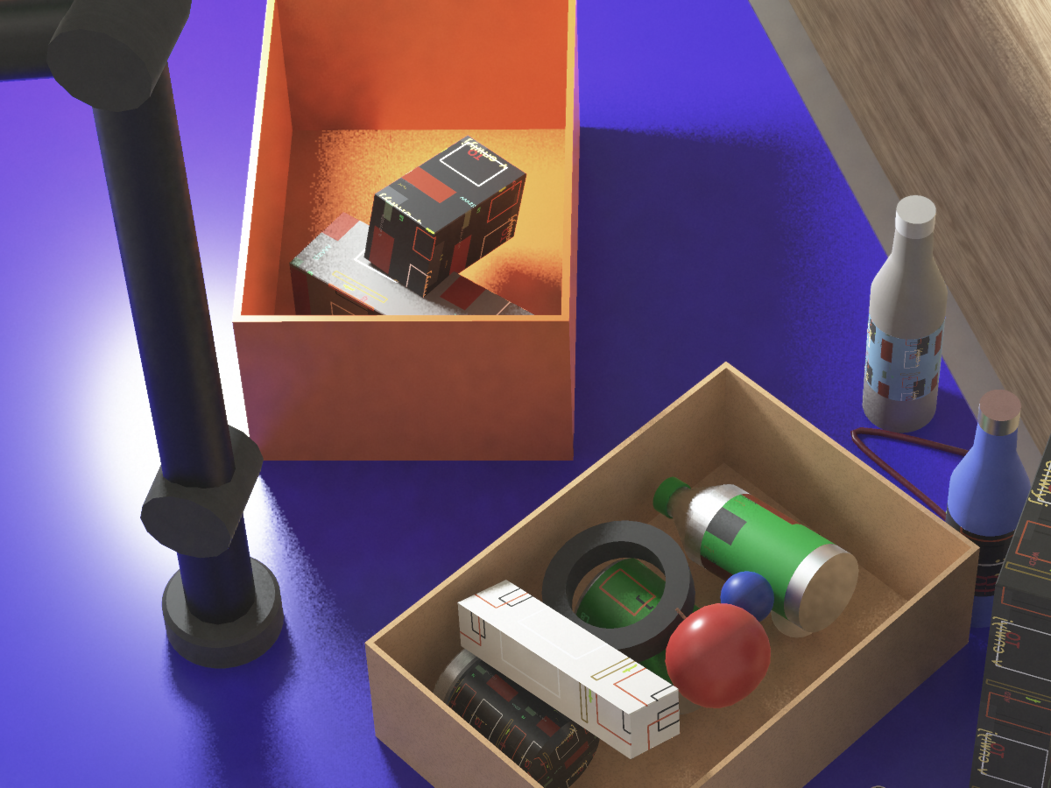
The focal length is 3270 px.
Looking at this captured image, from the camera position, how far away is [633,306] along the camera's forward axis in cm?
275.0

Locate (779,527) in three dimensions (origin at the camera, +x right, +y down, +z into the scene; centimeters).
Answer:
(19.0, 10.0, 245.9)

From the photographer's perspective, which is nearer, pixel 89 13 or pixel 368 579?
pixel 89 13

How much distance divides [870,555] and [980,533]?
130 millimetres

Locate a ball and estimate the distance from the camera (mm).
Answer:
(749, 594), 2416 mm

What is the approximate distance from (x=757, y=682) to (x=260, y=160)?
62.4 cm

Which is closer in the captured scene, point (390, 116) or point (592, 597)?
point (592, 597)

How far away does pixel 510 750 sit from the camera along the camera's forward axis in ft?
7.833

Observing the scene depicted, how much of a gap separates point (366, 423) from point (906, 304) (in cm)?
43.9

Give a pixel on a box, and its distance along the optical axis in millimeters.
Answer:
[569, 669], 2330 millimeters

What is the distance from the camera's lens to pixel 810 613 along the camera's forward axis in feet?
8.014

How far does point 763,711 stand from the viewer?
2477 mm

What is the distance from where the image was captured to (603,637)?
7.931 feet

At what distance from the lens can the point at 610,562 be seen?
2572mm

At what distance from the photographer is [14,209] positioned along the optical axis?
9.336ft

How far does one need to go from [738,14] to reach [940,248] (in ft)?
2.721

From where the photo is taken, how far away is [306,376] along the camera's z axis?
101.30 inches

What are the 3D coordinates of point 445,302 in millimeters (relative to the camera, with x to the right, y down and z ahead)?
(-65, -74, 2660)

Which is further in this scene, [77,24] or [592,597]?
[592,597]
